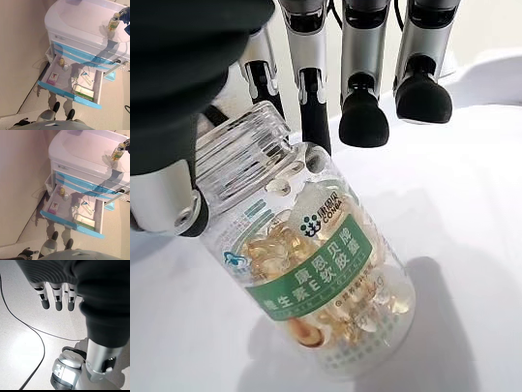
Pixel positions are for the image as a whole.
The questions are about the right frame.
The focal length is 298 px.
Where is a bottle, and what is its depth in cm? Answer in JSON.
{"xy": [317, 286], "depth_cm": 8.2}
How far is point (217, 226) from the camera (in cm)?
7.9
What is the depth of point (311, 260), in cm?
8.1
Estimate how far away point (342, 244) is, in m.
0.085
